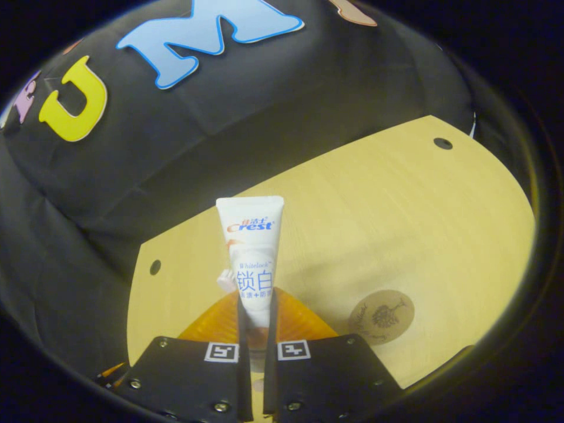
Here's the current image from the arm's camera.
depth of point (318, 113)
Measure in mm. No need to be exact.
About 384 mm from the camera.

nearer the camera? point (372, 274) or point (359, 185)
It's point (372, 274).

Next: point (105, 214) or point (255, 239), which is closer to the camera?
Pretty sure it's point (255, 239).

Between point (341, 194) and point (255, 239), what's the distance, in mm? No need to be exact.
323 mm or so.

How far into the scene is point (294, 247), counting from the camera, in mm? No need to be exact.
The depth is 347 mm.

